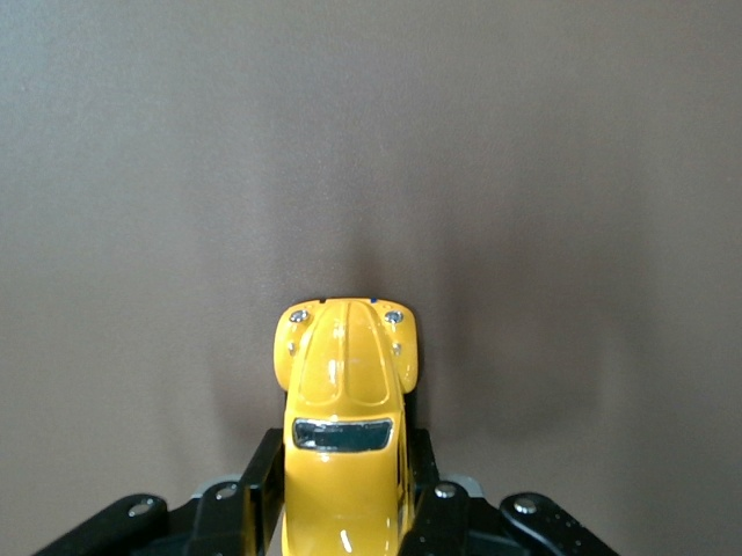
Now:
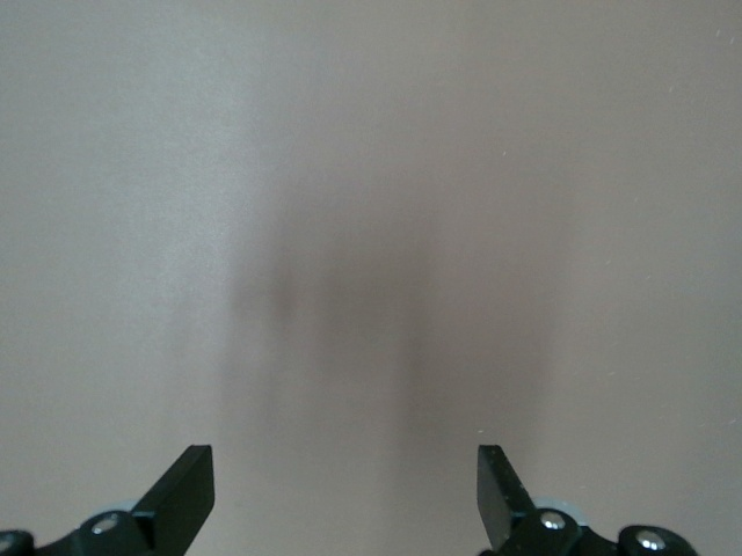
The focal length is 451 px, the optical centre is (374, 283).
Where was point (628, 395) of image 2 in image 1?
out of view
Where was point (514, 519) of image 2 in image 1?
on the gripper
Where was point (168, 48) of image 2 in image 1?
[169, 343]
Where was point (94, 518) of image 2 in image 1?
on the gripper
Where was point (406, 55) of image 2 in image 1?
[571, 218]
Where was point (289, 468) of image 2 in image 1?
out of view
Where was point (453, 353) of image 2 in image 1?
out of view
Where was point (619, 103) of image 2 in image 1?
out of view
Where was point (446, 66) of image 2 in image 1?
[658, 211]
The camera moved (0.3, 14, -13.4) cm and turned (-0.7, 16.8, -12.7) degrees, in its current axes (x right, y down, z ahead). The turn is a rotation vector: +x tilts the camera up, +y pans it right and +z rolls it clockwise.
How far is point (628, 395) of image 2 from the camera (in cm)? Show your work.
Same point in image 1: out of view, so can't triangulate
Depth ~ 37.9 cm
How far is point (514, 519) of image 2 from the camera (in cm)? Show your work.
Same point in image 1: it moves with the camera, so can't triangulate
Depth ~ 11.1 cm
